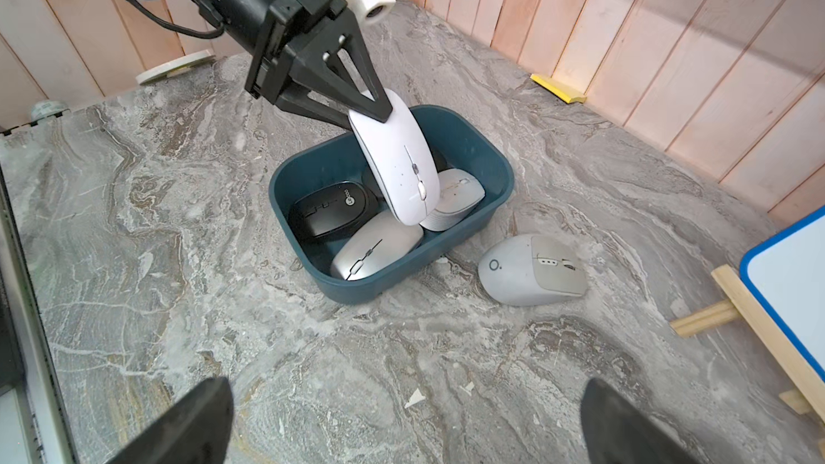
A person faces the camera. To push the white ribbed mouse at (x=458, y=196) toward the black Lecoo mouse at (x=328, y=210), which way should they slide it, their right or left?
Right.
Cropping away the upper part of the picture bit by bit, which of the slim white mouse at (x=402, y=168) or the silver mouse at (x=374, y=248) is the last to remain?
The silver mouse.
